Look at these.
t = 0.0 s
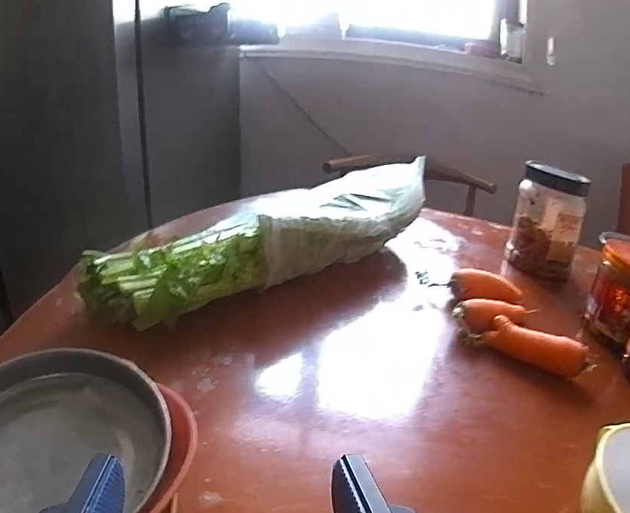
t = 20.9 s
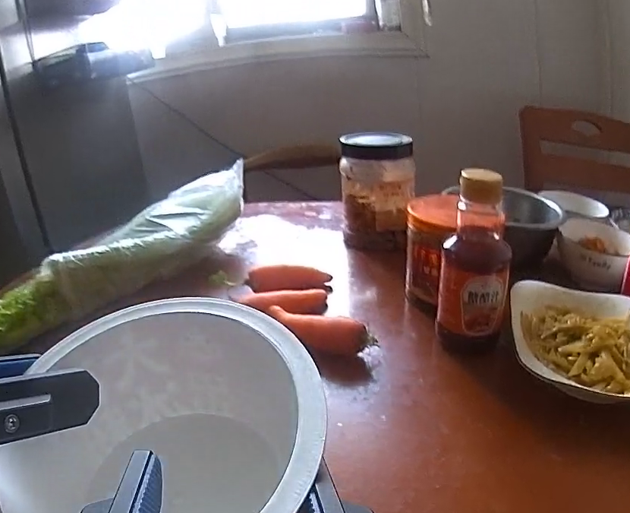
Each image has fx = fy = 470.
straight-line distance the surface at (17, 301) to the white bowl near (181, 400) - 352 millimetres
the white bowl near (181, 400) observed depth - 160 millimetres
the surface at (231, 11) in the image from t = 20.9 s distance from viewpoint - 1344 millimetres
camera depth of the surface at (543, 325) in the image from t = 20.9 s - 399 millimetres
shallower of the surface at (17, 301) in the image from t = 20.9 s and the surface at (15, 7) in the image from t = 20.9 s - the surface at (17, 301) in the image from t = 20.9 s
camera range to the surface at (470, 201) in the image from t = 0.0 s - 1336 millimetres
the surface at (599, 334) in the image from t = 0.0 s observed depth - 442 millimetres
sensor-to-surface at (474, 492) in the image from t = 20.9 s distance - 261 millimetres
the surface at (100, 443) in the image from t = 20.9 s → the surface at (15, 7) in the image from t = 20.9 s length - 1105 millimetres
